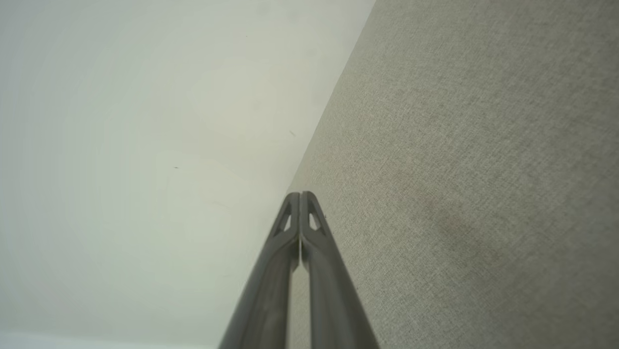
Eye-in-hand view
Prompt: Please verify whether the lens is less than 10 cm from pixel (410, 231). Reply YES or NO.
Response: NO

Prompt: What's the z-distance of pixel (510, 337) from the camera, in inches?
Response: 4.0 in

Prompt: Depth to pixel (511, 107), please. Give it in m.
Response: 0.140 m

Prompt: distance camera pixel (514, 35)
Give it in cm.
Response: 15.3 cm

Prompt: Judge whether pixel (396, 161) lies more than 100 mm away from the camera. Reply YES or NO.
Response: YES

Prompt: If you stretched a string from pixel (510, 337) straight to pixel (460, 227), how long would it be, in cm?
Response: 6.0 cm

